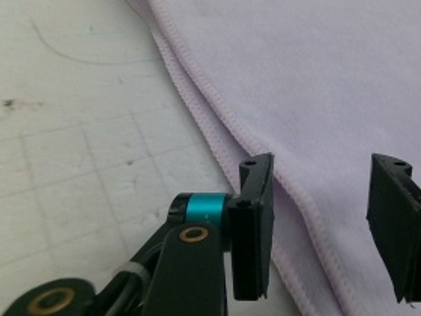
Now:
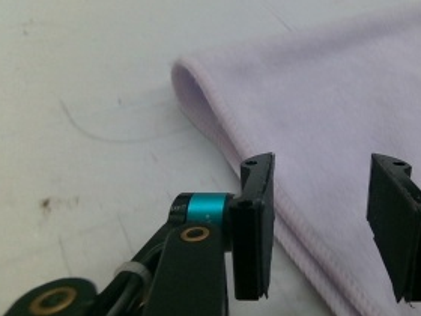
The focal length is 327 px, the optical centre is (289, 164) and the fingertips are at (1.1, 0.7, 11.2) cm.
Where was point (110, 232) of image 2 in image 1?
[71, 134]
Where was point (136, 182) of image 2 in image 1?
[100, 98]
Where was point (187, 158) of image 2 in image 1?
[151, 85]
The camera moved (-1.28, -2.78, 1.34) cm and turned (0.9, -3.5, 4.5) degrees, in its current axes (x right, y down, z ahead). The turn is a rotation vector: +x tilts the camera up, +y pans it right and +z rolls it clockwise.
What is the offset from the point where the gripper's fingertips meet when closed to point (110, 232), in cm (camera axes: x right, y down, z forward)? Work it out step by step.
Match in image 1: (71, 134)
Lens distortion: small
Without the rotation = (71, 134) rotated by (-0.9, 3.5, -4.5) degrees = (98, 156)
Disparity in y = 156 - 232 = -76 px
Pixels from centre = 156 - 164 = -8 px
Depth = (focal length * move down - pixels from centre * move ahead) / disparity = (327 * (-2.78) - (-8) * 1.34) / (-76) = (-909.06 - (-10.72)) / (-76) = -898.34 / (-76) = 11.8 cm
Right of the camera = (x - centre x) * depth / focal length = (110 - 289) * 11.8 / 327 = -6.5 cm
Down from the camera = (y - centre y) * depth / focal length = (232 - 164) * 11.8 / 327 = 2.5 cm
Offset = (right, down, depth) - fingertips = (-6.5, 2.5, 11.8) - (1.1, 0.7, 11.2) = (-7.6, 1.8, 0.6) cm
Would the fingertips close on that exact spot? no
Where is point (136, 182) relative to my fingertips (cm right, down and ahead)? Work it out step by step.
Match in image 1: (100, 98)
Lens distortion: small
Without the rotation = (100, 98) rotated by (-0.9, 3.5, -4.5) degrees = (122, 119)
Disparity in y = 119 - 182 = -63 px
Pixels from centre = 119 - 164 = -45 px
Depth = (focal length * move down - pixels from centre * move ahead) / disparity = (327 * (-2.78) - (-45) * 1.34) / (-63) = (-909.06 - (-60.3)) / (-63) = -848.76 / (-63) = 13.5 cm
Right of the camera = (x - centre x) * depth / focal length = (136 - 289) * 13.5 / 327 = -6.3 cm
Down from the camera = (y - centre y) * depth / focal length = (182 - 164) * 13.5 / 327 = 0.7 cm
Offset = (right, down, depth) - fingertips = (-6.3, 0.7, 13.5) - (1.1, 0.7, 11.2) = (-7.4, 0.0, 2.3) cm
Would the fingertips close on that exact spot? no
